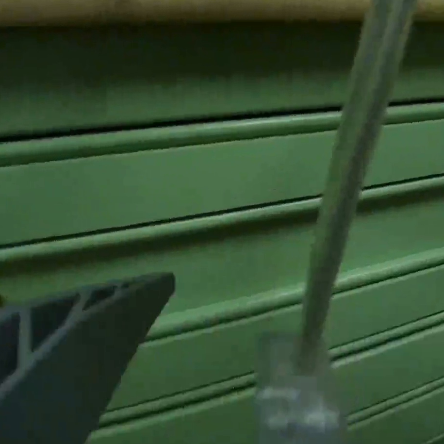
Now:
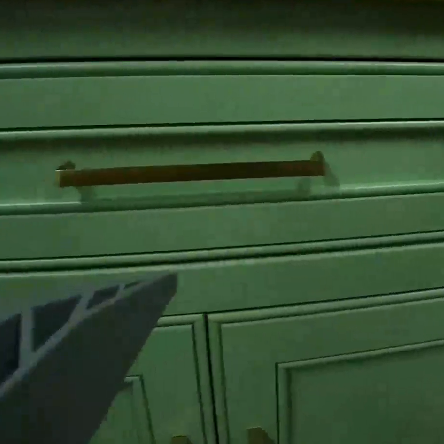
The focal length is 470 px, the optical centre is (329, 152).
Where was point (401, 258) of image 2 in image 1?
[177, 427]
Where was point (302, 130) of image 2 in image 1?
out of view
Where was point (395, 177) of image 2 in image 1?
hidden
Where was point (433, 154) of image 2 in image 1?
[200, 268]
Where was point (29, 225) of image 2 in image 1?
out of view
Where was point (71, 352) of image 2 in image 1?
on the gripper
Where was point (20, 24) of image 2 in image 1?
out of view
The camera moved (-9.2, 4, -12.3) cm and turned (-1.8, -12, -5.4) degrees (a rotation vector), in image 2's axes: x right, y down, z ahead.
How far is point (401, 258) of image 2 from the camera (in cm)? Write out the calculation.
Match in image 1: (177, 427)
Lens distortion: too large to triangulate
Estimated depth ≈ 35.3 cm
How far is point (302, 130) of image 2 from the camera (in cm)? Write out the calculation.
Match in image 1: out of view, so can't triangulate
Estimated depth ≈ 31.2 cm
